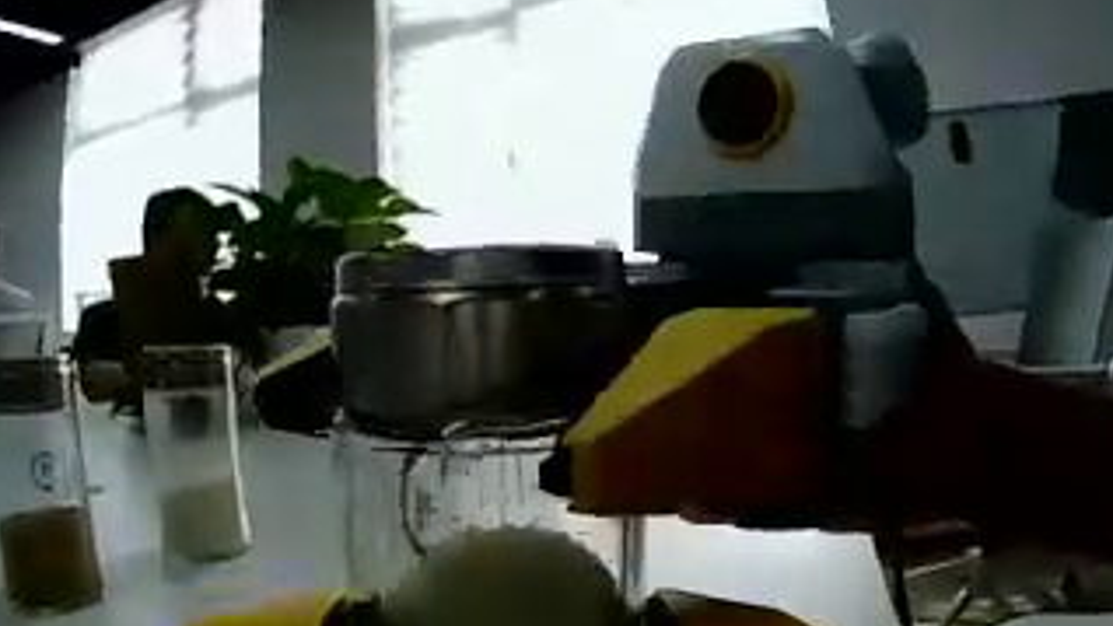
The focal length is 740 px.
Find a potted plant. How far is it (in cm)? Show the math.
Location: (285, 236)
Endpoints: (215, 286), (389, 188)
Apparent span = √((389 − 215)² + (286 − 188)²) = 200 px
Real span ≈ 28.6 cm
Distance from the camera = focal length × real span / apparent span = 740 × 28.6 / 200 = 105.8 cm
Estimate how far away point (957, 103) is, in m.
1.985
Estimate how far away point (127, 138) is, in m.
3.590
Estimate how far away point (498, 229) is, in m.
2.689
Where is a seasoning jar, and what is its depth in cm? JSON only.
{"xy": [190, 410], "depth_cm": 37.4}
